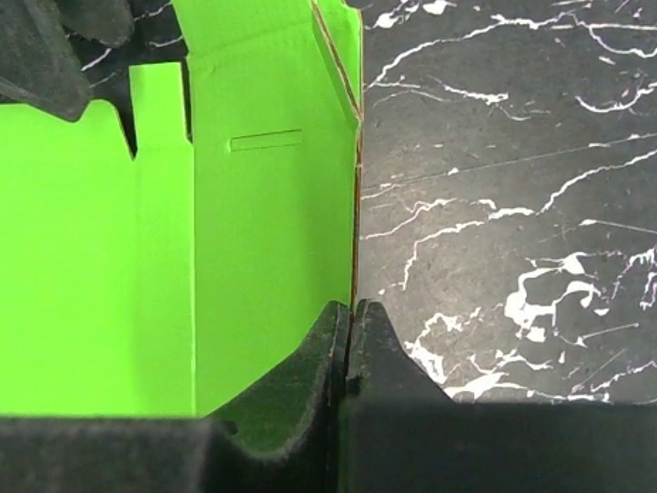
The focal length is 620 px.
(1) How far from pixel (380,50) is the lifted panel located at (273,201)?
Solution: Taking depth into account, the lifted panel located at (273,201) and pixel (380,50) are 110 mm apart.
(2) How far does pixel (436,46) lie from the point of view of this shot?
Solution: Measured from the camera, pixel (436,46) is 255 mm away.
(3) Work out how far pixel (436,46) is from pixel (586,274).
Solution: The actual distance between pixel (436,46) and pixel (586,274) is close to 117 mm.
(4) Which sits further from the lens, pixel (586,274) or pixel (211,191)?
Solution: For pixel (211,191) versus pixel (586,274), the deeper object is pixel (586,274).
(5) Report the depth value at the lifted panel located at (273,201).
Solution: The lifted panel located at (273,201) is at a depth of 179 mm.
(6) Tell me how far into the scene pixel (528,74) sits, measured from the camera.
Solution: The camera's distance to pixel (528,74) comes out to 254 mm.
(7) Estimate depth: pixel (116,30).
Solution: Pixel (116,30) has a depth from the camera of 223 mm.
